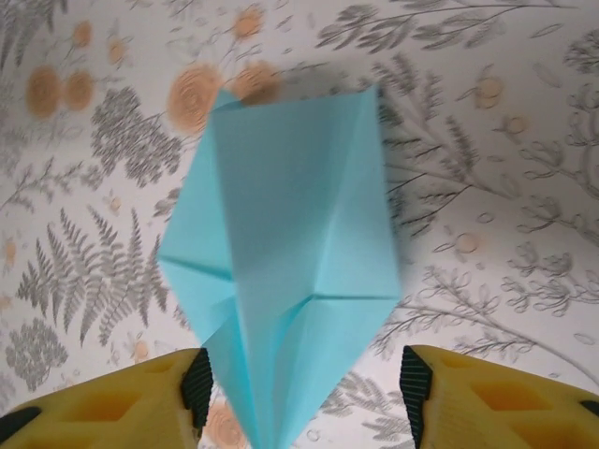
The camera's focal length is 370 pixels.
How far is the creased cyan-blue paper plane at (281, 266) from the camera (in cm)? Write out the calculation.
Physical size ≈ 11.4 cm
Edge pixels: (168, 280), (393, 253)
Apparent size = sqrt((393 - 168)^2 + (280 - 253)^2) = 227 px
Distance from the camera = focal length * physical size / apparent size = 370 * 11.4 / 227 = 18.6 cm
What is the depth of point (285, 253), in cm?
17.4
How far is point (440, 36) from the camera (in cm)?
16.8
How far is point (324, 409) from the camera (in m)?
0.19
